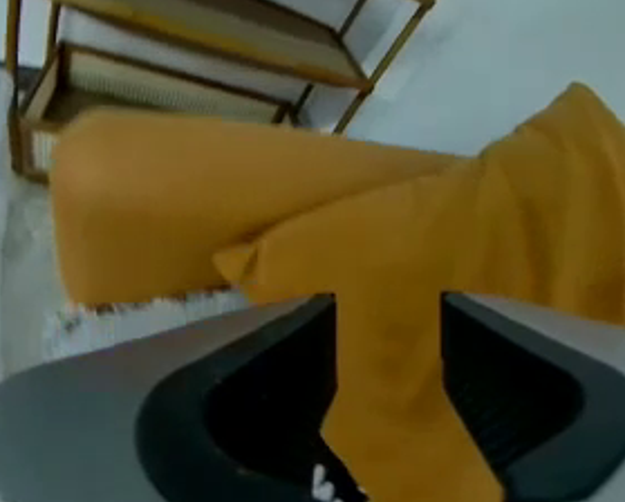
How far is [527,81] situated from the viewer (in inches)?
19.97

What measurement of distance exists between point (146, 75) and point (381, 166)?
75.1 cm

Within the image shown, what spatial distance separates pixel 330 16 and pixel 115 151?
76.5cm

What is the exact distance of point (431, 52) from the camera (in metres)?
0.688

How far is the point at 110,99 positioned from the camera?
2.600 feet

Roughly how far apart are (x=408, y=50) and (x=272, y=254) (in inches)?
29.99

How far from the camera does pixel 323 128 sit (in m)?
0.889

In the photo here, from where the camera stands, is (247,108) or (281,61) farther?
(247,108)

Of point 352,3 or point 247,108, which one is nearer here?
point 352,3

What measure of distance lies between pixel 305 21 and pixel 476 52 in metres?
0.426

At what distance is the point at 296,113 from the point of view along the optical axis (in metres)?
0.946

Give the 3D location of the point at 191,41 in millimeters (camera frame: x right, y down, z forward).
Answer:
(-211, -316, 473)

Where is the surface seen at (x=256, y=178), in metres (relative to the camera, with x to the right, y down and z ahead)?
(-0.042, -0.051, 0.248)

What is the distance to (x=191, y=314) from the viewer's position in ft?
1.060

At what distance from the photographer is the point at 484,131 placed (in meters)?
0.611

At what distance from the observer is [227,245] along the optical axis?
268mm

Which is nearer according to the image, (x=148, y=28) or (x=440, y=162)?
(x=440, y=162)

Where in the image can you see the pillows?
(581, 220)
